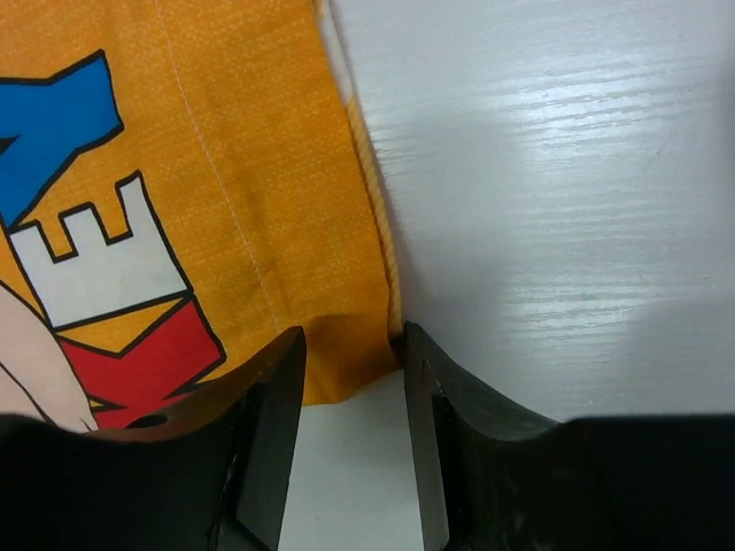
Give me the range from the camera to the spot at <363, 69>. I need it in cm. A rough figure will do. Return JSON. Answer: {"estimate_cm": 13}
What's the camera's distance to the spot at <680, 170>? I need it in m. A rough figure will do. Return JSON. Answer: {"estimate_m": 0.12}
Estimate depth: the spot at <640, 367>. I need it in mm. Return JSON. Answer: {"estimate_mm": 136}
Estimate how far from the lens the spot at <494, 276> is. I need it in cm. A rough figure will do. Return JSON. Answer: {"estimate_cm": 14}
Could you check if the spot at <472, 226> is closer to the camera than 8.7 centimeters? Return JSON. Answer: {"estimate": false}
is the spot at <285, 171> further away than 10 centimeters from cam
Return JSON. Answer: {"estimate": true}
